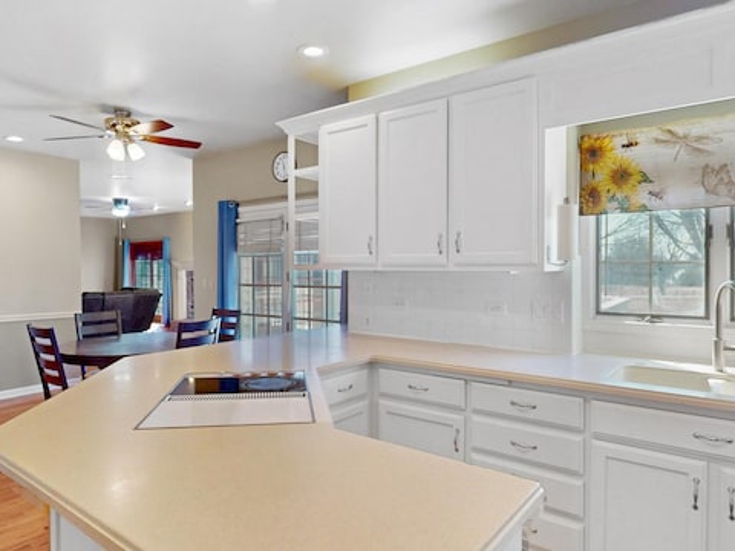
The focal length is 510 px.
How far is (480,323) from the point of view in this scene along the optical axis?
2.97 m

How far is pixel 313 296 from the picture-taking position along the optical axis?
14.7 feet

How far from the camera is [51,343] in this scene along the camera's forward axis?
309 centimetres

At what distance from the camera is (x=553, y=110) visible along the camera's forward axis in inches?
94.9

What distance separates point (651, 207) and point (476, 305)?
3.27 feet

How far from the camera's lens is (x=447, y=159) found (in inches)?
106

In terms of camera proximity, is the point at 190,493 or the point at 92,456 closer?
the point at 190,493

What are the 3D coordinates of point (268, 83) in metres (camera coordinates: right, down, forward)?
(-0.66, -1.28, 3.39)

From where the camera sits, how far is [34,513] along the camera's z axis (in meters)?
2.79

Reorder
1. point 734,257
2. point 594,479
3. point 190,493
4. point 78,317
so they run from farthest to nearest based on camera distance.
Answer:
1. point 78,317
2. point 734,257
3. point 594,479
4. point 190,493

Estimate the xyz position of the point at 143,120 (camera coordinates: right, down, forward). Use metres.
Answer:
(-1.83, -1.26, 4.09)

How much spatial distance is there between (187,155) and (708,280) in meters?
4.74

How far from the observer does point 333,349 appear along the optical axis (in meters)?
2.79

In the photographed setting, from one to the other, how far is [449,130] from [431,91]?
0.79 ft

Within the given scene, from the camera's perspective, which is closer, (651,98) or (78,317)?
(651,98)

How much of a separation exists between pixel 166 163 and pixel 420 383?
453 cm

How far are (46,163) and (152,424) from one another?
510cm

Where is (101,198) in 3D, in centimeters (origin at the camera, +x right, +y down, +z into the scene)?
(-451, -131, 849)

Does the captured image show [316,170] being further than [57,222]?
No

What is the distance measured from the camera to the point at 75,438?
1.31 m

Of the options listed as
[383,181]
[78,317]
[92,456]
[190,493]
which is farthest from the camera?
[78,317]

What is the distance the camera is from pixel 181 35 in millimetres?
2664

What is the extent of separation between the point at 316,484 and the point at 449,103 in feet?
7.12
